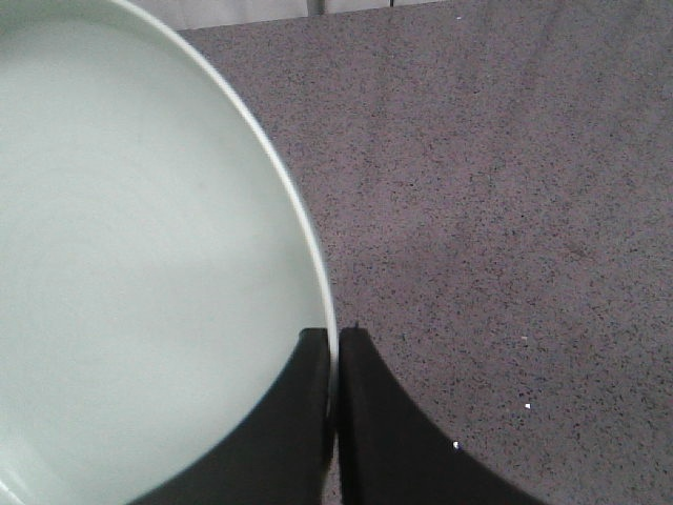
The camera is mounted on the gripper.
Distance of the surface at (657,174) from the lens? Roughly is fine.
20 in

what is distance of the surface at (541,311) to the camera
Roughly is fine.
16 in

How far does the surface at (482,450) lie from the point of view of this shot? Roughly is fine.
14 in

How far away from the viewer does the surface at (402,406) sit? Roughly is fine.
3 in

